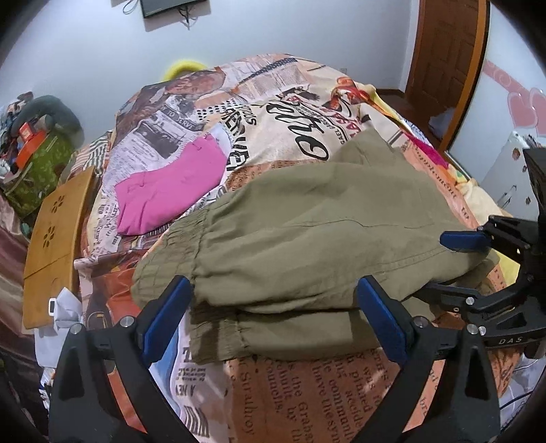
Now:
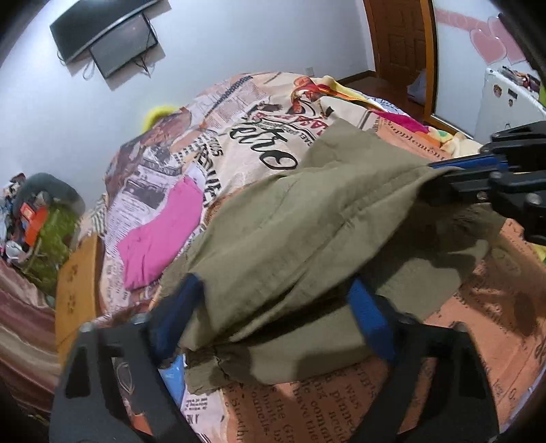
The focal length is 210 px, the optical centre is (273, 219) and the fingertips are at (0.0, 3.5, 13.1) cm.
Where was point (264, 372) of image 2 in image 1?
[280, 349]
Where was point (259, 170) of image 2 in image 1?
[292, 150]
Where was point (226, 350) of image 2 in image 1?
[244, 321]
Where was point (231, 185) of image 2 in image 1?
[262, 157]
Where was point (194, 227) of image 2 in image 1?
[211, 187]
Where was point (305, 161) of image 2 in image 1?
[336, 157]
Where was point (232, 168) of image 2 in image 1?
[265, 141]
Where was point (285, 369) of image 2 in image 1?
[300, 348]
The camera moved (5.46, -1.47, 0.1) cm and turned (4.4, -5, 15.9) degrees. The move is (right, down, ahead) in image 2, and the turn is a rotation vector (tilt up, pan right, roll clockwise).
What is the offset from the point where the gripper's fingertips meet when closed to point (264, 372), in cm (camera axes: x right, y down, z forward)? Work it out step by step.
Match in image 1: (280, 349)
Lens distortion: too large to triangulate
Depth ≈ 11.6 cm
Right of the camera ≈ -0.6 cm
Down from the camera ≈ 10.5 cm
Offset = (right, down, depth) − fingertips = (-0.6, 10.5, 11.6) − (0.0, 3.5, 13.1) = (-0.6, 7.0, -1.5) cm
Would closing now pinch that exact spot? no
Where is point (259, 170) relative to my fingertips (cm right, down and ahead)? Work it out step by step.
Match in image 1: (292, 150)
Lens distortion: small
Without the rotation = (292, 150) rotated by (-4.4, 5, -15.9) degrees = (293, 162)
Disparity in x = 293 − 259 = 34 px
Pixels from centre = 293 − 273 = 20 px
Depth = (focal length × move right − pixels from centre × move ahead) / disparity = (210 × 5.46 − 20 × 0.1) / 34 = (1146.6 − 2) / 34 = 1144.6 / 34 = 33.7 cm
Right of the camera ≈ -2.4 cm
Down from the camera ≈ -8.1 cm
Offset = (right, down, depth) − fingertips = (-2.4, -8.1, 33.7) − (0.0, 3.5, 13.1) = (-2.4, -11.6, 20.6) cm
Would closing now pinch that exact spot? no
